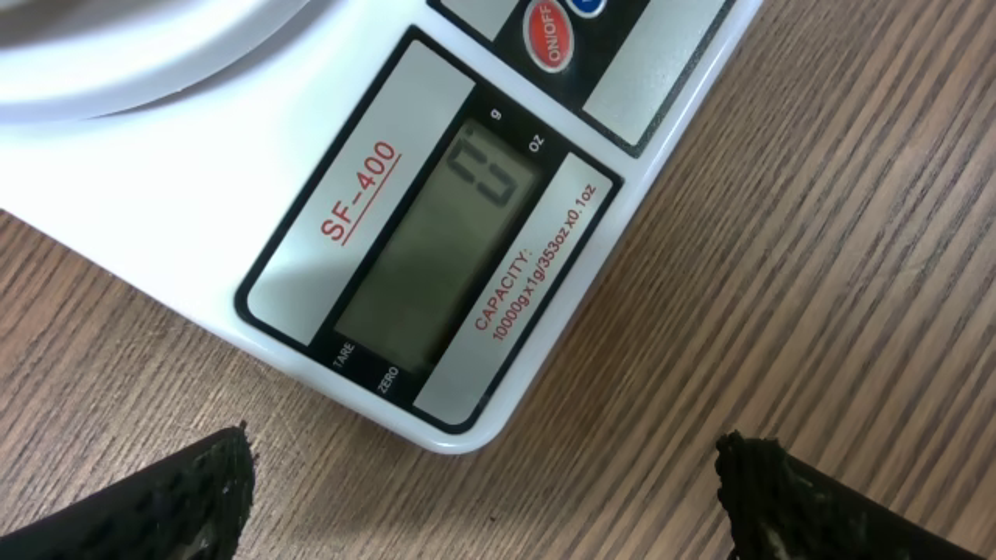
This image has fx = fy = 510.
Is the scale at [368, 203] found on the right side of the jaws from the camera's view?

No.

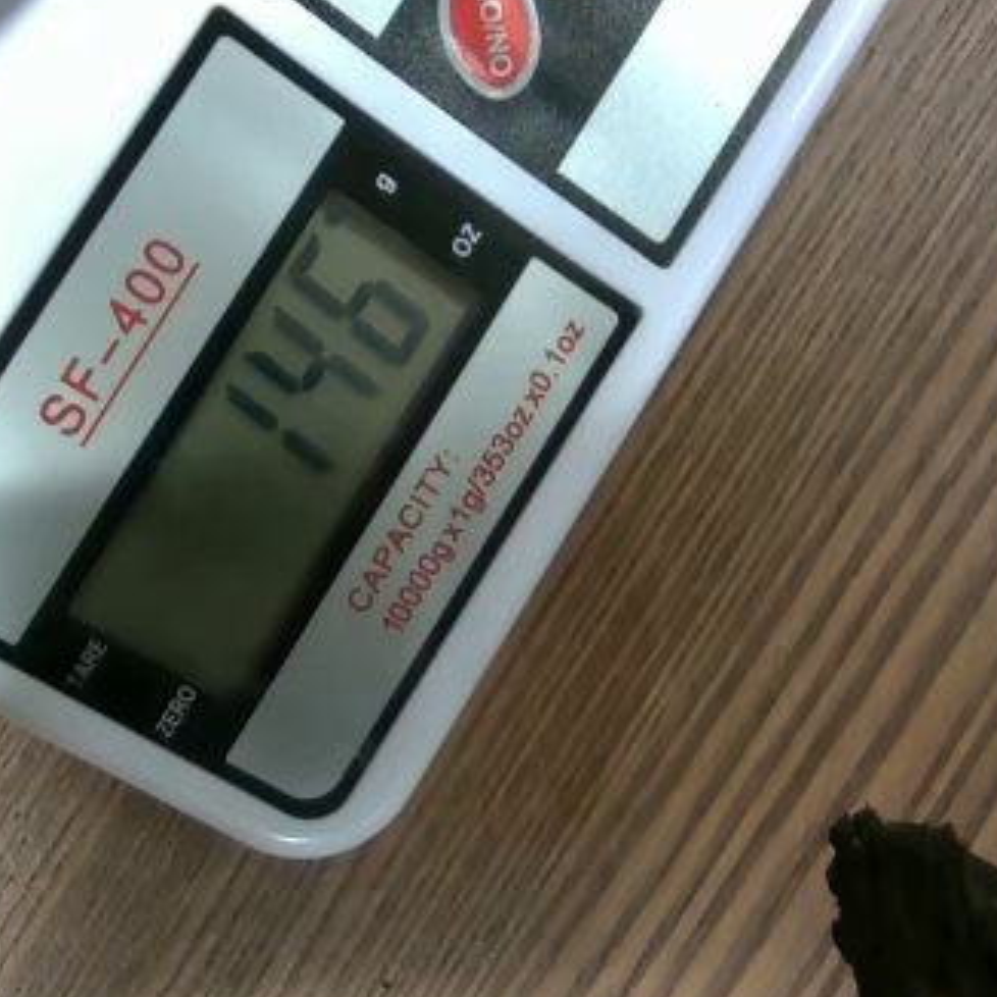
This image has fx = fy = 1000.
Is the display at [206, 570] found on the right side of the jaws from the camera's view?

No.

